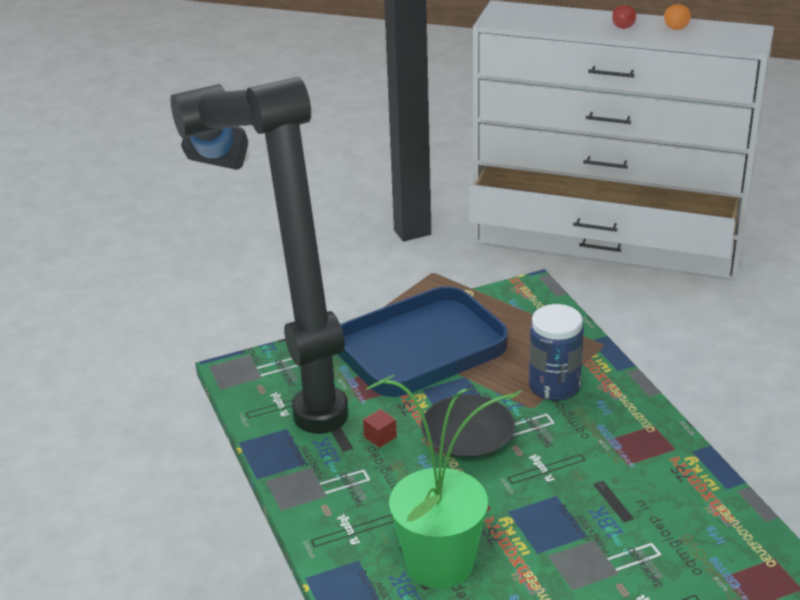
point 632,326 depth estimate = 11.7ft
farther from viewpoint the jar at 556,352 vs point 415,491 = The jar at 556,352
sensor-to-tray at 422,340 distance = 7.3ft
